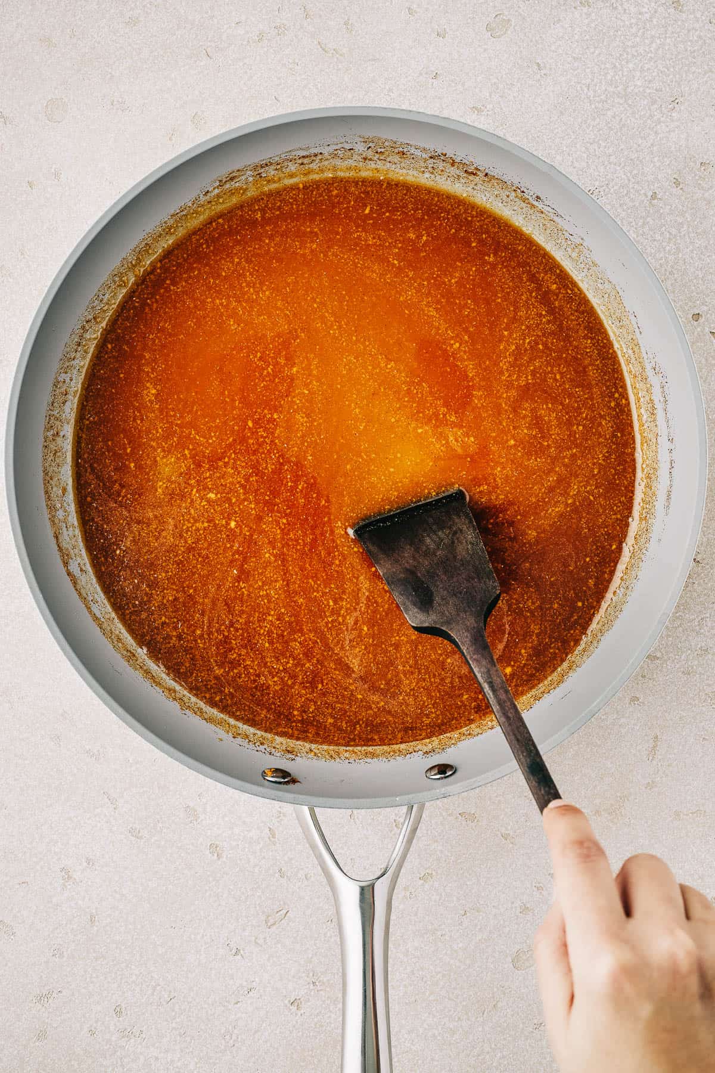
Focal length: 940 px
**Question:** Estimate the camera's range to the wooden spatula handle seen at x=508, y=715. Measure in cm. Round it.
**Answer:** The depth is 34 cm.

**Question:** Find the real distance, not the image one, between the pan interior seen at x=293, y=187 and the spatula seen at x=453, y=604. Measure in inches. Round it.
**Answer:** Best guess: 8 in.

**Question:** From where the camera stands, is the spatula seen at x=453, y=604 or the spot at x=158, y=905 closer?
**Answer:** The nearer one is the spatula seen at x=453, y=604.

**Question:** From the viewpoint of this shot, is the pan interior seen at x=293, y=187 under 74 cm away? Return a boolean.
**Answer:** true

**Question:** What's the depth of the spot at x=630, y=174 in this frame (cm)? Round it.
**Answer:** It's roughly 42 cm from the lens.

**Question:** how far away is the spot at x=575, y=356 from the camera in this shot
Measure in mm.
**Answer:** It's 417 mm away.

